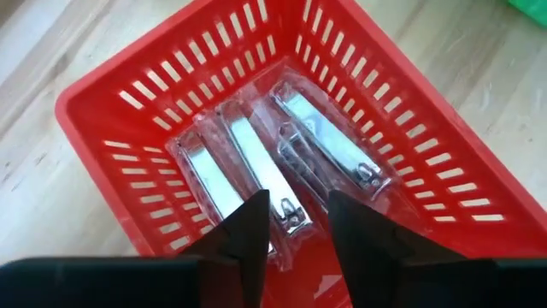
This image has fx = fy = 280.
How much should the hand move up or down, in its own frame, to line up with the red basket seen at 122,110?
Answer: 0.034 m up
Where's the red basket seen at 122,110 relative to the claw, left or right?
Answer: left
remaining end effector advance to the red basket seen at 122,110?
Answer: 0.017 m
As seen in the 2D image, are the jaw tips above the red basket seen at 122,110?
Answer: no
